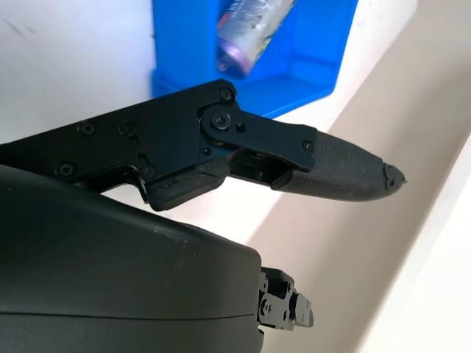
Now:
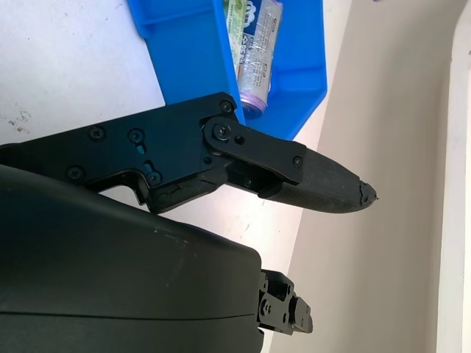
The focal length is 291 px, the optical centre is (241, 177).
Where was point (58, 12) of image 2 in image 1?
out of view
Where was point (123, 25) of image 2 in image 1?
out of view
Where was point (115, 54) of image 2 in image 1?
out of view
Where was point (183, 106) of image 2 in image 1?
on the gripper
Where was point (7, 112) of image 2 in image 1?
out of view
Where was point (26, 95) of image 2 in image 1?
out of view
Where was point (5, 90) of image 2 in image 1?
out of view
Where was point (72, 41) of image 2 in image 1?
out of view
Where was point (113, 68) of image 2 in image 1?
out of view
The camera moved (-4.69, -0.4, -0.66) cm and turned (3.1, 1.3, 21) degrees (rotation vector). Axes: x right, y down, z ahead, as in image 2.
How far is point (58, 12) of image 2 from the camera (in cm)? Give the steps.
Match in image 1: out of view, so can't triangulate
Depth ≈ 17.4 cm
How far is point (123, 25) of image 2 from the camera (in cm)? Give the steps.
Match in image 1: out of view, so can't triangulate
Depth ≈ 21.2 cm
